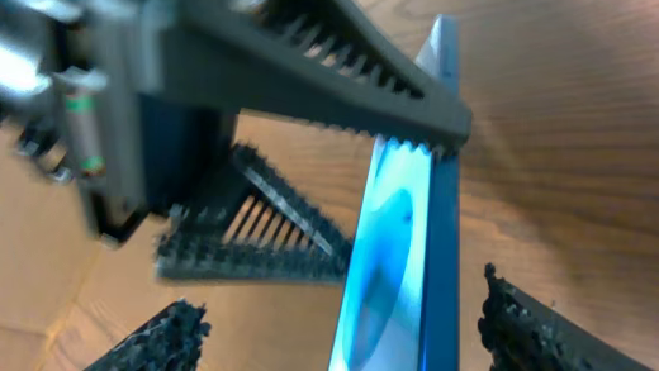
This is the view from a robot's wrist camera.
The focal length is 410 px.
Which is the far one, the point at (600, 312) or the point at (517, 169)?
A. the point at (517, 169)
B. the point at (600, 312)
A
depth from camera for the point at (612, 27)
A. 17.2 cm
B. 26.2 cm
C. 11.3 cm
B
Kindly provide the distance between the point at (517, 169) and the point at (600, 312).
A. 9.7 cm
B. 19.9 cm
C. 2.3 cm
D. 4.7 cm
A
